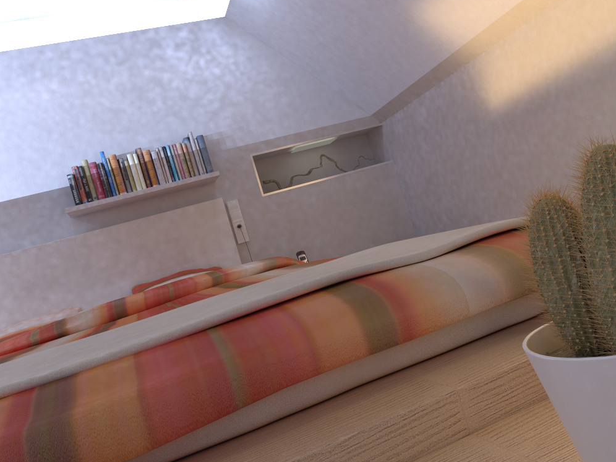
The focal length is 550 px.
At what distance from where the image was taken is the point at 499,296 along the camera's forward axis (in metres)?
0.76

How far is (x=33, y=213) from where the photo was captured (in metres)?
3.29

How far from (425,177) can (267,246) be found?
1156 mm

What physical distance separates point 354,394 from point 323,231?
310cm

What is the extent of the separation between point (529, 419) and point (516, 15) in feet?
7.68

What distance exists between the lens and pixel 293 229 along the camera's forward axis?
12.3ft

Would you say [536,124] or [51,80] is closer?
[536,124]

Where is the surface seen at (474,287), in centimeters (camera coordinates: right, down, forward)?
(23, 8, 75)

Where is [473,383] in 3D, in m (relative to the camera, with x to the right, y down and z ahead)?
(0.19, 0.18, 0.64)

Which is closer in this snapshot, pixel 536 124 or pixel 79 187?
pixel 536 124

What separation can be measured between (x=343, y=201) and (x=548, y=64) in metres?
1.73

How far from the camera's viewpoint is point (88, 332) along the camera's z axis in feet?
5.78

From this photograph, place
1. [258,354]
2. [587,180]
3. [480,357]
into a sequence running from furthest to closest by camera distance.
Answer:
[480,357], [258,354], [587,180]

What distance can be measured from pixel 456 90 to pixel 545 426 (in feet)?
9.13

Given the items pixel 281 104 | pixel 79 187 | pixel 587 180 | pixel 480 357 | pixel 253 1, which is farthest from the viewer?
pixel 281 104

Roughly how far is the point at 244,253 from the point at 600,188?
331cm

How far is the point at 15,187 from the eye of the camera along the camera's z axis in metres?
3.28

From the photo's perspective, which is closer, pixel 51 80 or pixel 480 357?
pixel 480 357

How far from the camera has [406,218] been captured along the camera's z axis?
4009mm

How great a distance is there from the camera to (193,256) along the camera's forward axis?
11.3 feet

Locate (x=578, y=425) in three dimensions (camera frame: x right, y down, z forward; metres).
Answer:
(0.20, 0.15, 0.41)

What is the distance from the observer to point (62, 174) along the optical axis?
11.0 ft

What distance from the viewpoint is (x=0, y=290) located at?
122 inches
